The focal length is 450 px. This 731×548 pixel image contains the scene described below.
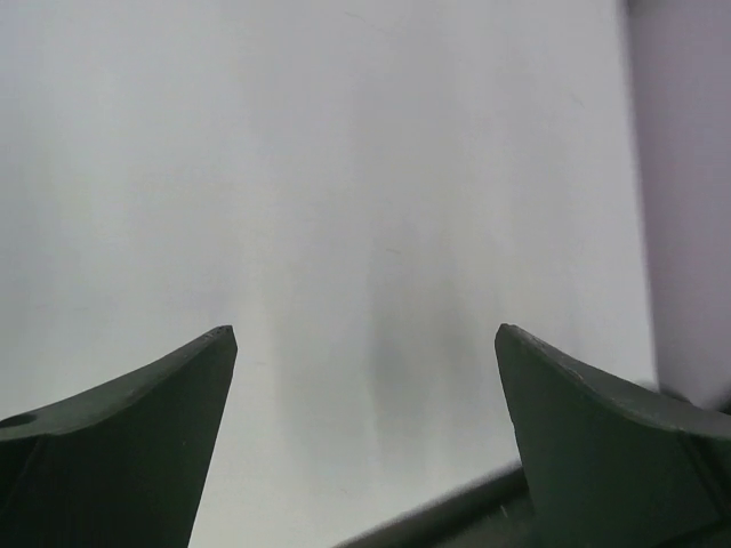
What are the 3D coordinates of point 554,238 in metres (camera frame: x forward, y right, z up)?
(0.578, 0.240, 0.051)

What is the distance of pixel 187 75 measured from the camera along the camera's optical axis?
0.327m

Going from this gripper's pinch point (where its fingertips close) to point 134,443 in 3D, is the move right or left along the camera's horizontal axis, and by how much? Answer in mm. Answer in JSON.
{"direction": "left", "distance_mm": 44}

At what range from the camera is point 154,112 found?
0.312 m

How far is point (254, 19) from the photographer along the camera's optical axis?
0.360 meters

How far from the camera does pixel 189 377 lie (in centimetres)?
11.3

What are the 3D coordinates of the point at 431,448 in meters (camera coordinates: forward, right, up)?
(0.434, 0.060, -0.166)

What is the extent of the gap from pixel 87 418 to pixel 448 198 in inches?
16.95

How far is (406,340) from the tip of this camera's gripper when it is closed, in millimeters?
282

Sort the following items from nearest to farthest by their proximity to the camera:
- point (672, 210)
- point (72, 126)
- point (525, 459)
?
point (525, 459), point (72, 126), point (672, 210)

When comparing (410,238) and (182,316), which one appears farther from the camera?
(410,238)

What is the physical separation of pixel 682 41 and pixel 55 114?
2.884 ft

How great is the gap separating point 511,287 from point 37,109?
0.460 meters

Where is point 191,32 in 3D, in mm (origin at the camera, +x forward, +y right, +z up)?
(330, -133, 183)

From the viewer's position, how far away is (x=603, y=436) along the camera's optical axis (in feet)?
0.269

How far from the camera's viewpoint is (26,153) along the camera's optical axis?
26.8 cm

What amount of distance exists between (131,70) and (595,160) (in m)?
0.608

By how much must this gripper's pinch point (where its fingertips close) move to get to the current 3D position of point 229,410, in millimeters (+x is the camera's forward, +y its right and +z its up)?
(177, -101, -80)

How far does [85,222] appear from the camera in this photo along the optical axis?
0.928 feet

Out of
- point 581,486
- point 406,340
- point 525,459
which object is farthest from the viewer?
point 406,340

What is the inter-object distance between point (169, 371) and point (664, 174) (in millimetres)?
868

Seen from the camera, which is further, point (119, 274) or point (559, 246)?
point (559, 246)

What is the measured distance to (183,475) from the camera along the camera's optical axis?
0.109 metres

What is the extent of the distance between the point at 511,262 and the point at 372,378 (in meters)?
0.231

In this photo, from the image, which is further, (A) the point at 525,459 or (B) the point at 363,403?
(B) the point at 363,403

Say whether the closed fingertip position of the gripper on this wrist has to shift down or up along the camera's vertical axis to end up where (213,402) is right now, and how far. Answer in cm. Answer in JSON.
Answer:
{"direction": "down", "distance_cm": 1.9}

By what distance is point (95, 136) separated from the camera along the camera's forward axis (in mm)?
290
